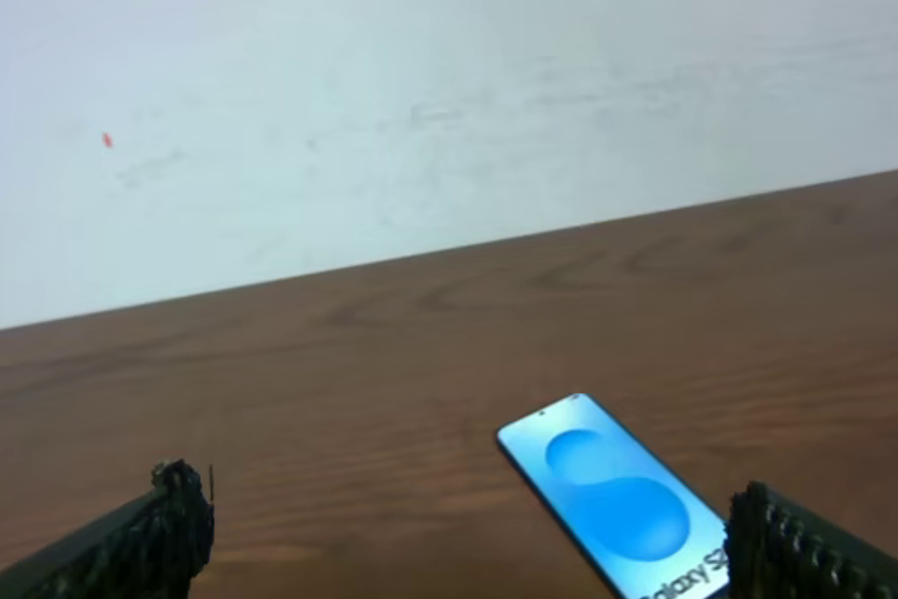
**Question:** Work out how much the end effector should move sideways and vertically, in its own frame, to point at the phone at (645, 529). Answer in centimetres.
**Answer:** Move the gripper 9.4 cm right and 16.5 cm down.

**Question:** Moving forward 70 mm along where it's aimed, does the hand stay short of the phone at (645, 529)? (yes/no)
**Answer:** Yes

